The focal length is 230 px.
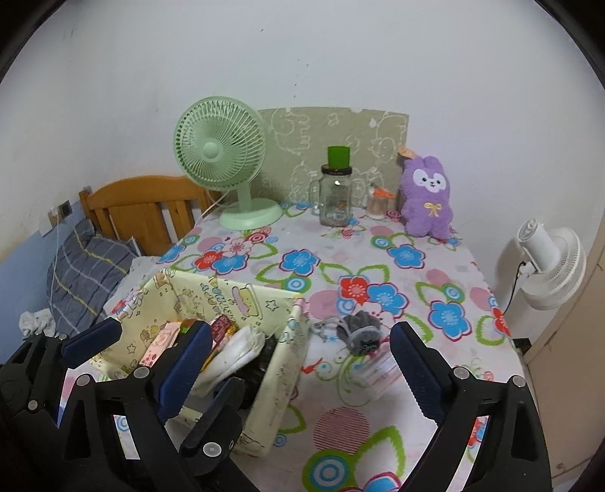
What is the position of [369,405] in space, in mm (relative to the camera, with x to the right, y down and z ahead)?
(77, 163, 215)

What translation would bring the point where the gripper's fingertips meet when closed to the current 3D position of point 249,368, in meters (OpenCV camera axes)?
(-0.053, 0.074, 0.085)

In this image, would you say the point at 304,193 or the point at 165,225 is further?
the point at 165,225

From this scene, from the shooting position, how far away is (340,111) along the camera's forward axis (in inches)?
20.20

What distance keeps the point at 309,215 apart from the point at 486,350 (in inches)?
20.02

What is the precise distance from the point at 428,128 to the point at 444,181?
15.2 centimetres

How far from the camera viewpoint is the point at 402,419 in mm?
194

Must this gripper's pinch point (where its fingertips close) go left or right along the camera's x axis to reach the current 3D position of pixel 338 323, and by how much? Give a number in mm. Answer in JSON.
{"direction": "right", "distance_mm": 47}

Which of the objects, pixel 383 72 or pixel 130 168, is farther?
pixel 130 168

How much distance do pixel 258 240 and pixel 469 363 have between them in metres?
0.469

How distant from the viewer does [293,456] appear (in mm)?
172

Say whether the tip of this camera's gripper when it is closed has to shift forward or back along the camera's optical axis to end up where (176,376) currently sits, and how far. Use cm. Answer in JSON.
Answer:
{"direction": "back", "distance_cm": 5.6}

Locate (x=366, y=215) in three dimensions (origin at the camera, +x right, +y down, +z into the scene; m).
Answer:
(0.178, -0.119, 0.602)

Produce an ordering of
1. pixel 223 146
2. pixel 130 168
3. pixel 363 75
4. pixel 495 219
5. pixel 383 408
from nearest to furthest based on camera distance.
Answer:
pixel 383 408 < pixel 223 146 < pixel 363 75 < pixel 495 219 < pixel 130 168

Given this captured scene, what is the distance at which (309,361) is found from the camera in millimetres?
270

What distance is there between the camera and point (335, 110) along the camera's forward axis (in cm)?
51.3

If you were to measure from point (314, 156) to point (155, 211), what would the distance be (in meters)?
0.646

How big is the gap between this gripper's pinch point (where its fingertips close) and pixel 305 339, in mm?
134

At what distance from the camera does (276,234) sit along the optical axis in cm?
53.2

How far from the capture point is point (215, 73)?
19.13 inches

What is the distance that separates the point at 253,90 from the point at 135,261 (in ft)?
2.185

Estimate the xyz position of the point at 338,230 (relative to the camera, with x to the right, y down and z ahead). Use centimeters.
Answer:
(8.8, -6.8, 53.7)

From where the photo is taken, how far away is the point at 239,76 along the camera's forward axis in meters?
0.489

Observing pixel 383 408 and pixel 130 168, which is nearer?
pixel 383 408

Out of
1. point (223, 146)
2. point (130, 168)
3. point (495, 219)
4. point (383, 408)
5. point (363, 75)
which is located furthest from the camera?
point (130, 168)

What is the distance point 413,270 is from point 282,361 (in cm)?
33.0

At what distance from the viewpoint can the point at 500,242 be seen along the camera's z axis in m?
0.587
